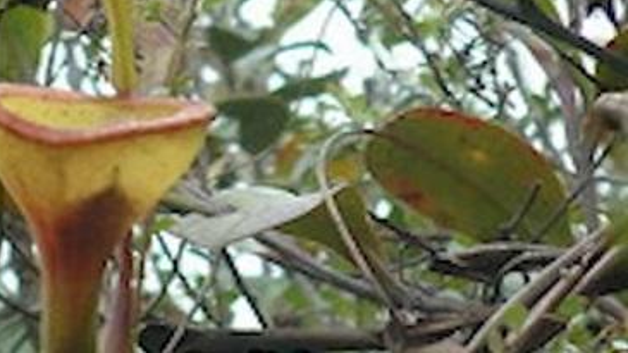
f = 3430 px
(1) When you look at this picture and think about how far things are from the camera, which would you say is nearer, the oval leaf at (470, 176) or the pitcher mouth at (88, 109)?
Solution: Of the two, the oval leaf at (470, 176) and the pitcher mouth at (88, 109), the one nearest the camera is the pitcher mouth.
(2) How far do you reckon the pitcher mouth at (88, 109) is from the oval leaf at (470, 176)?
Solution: A straight line from the pitcher mouth at (88, 109) to the oval leaf at (470, 176) would be 26.1 cm long.
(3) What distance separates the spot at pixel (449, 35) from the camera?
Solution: The distance from the camera to the spot at pixel (449, 35) comes out to 120.3 cm.
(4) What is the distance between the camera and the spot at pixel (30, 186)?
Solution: From where the picture was taken, the spot at pixel (30, 186) is about 79.8 cm away.
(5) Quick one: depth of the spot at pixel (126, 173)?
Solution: The spot at pixel (126, 173) lies at roughly 79.2 cm from the camera.
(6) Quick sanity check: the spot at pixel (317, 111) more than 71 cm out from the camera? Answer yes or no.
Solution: Yes
